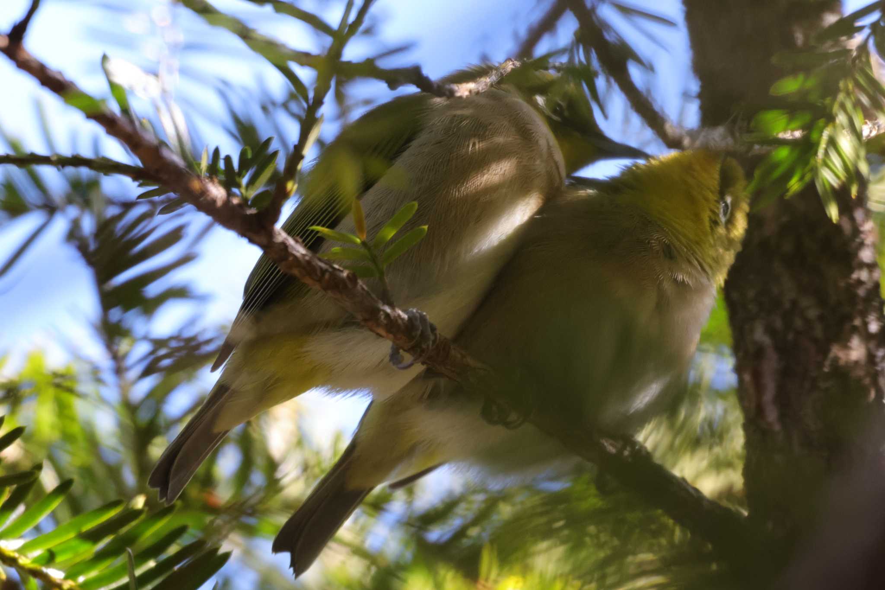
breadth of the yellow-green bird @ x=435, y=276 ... 4 centimeters.
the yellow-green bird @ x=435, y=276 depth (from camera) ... 20 centimeters.
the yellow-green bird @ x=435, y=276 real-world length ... 10 centimeters.
